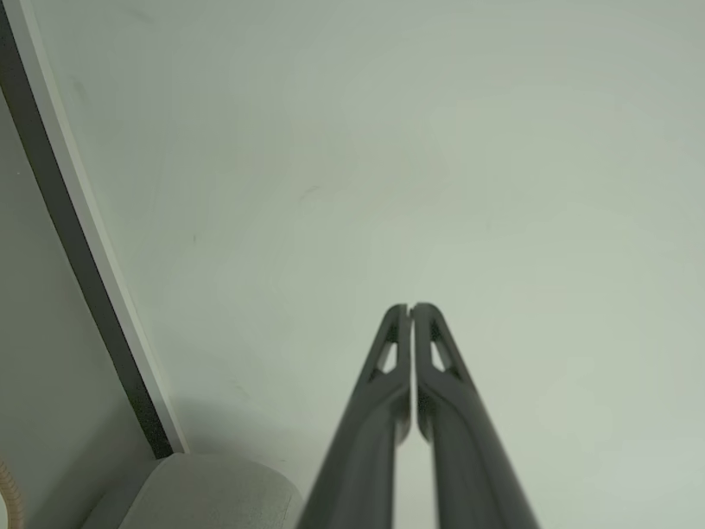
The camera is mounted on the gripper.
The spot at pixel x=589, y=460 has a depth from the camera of 750 mm.
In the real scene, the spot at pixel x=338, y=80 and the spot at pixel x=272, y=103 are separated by 86 mm, point to point.
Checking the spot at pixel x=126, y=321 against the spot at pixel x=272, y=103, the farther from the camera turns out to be the spot at pixel x=126, y=321.
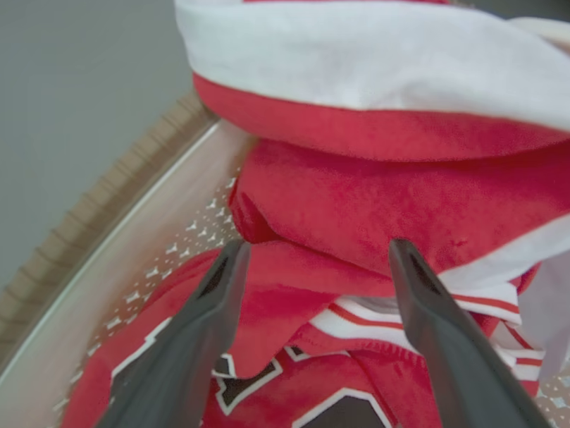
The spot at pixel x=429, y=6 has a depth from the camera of 83 mm.
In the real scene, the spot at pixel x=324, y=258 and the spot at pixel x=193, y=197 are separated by 56 mm, point to point.
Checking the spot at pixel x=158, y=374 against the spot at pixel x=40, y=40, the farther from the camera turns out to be the spot at pixel x=40, y=40.
